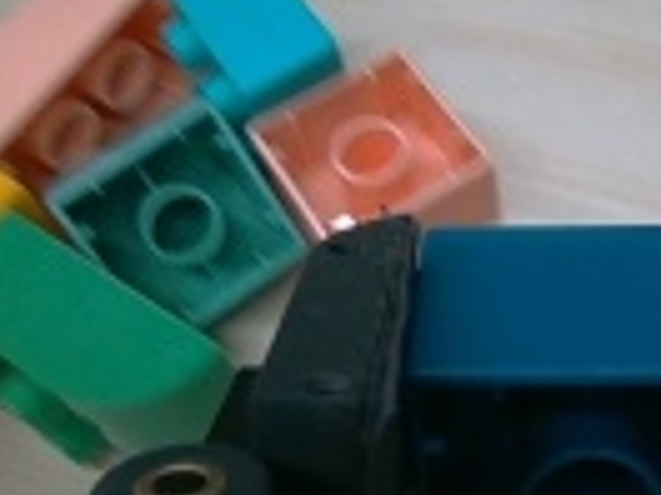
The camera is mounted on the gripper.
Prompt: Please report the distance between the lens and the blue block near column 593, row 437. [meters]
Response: 0.087

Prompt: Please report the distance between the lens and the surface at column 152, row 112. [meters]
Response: 0.225

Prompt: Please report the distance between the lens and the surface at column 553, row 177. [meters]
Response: 0.205

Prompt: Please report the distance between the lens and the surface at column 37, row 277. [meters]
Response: 0.177

